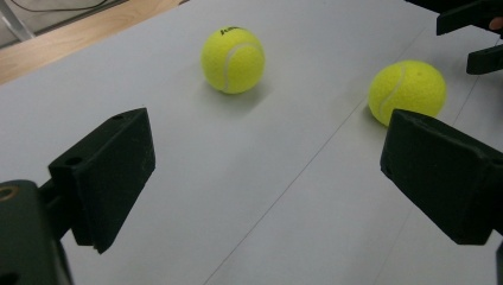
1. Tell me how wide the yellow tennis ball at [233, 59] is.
approx. 0.064 m
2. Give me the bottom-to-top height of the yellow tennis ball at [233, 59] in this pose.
approx. 0.063 m
